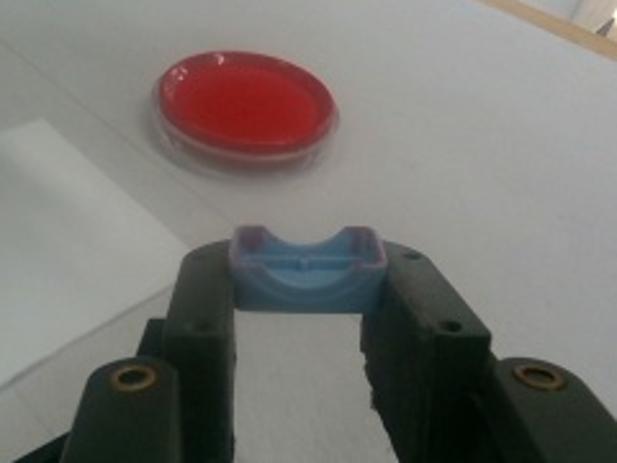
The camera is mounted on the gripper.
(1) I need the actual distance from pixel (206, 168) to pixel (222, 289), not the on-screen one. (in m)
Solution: 0.152
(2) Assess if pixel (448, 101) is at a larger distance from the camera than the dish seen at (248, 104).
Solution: Yep.
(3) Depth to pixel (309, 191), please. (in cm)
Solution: 22.4
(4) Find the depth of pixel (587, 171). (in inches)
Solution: 10.8
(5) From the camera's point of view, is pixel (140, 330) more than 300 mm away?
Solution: Nope.
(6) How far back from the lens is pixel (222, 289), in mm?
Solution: 76
